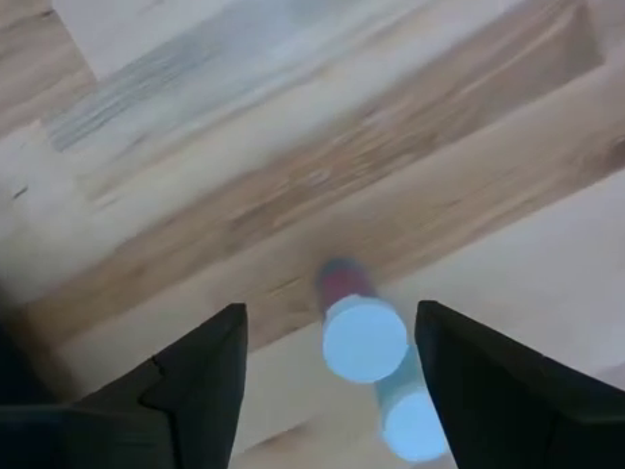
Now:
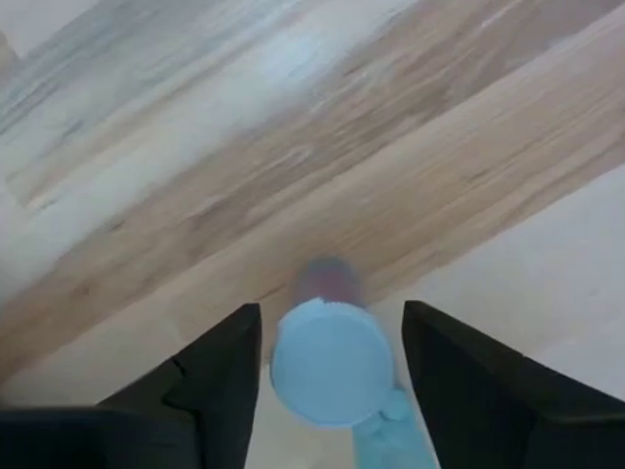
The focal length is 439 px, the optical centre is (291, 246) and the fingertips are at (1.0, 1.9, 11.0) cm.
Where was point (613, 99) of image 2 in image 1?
[557, 152]
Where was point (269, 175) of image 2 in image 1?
[295, 190]
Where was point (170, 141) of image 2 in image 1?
[218, 157]
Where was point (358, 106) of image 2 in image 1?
[368, 143]
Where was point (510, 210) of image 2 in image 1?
[477, 229]
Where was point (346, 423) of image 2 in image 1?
[370, 380]
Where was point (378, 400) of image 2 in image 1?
[395, 362]
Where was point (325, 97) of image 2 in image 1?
[343, 134]
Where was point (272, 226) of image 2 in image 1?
[295, 230]
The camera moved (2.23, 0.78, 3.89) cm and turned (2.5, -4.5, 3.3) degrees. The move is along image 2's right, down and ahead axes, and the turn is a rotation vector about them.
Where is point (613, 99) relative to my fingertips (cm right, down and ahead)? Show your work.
Same point in image 1: (557, 152)
Lens distortion: small
Without the rotation = (557, 152) rotated by (-2.5, 4.5, -3.3) degrees = (598, 151)
Shift in y = 151 - 99 = 52 px
Pixels from centre = 151 - 246 = -95 px
Depth = (focal length * move down - pixels from centre * move ahead) / shift = (439 * 0.78 - (-95) * 3.89) / 52 = (342.42 - (-369.55)) / 52 = 711.97 / 52 = 13.7 cm
Right of the camera ~ 10.2 cm
Down from the camera ~ -4.6 cm
Offset = (right, down, depth) - fingertips = (10.2, -4.6, 13.7) - (1.0, 1.9, 11.0) = (9.2, -6.5, 2.7) cm
Between the fingers? no
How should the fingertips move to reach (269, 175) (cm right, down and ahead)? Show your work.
Same point in image 1: (295, 190)
Lens distortion: small
Without the rotation = (295, 190) rotated by (-2.5, 4.5, -3.3) degrees = (327, 208)
Shift in x = 327 - 269 = 58 px
Pixels from centre = 327 - 291 = 36 px
Depth = (focal length * move right - pixels from centre * move ahead) / shift = (439 * 2.23 - 36 * 3.89) / 58 = (978.97 - 140.04) / 58 = 838.93 / 58 = 14.5 cm
Right of the camera = (x - centre x) * depth / focal length = (269 - 291) * 14.5 / 439 = -0.7 cm
Down from the camera = (y - centre y) * depth / focal length = (175 - 246) * 14.5 / 439 = -2.3 cm
Offset = (right, down, depth) - fingertips = (-0.7, -2.3, 14.5) - (1.0, 1.9, 11.0) = (-1.7, -4.2, 3.5) cm
Between the fingers? no
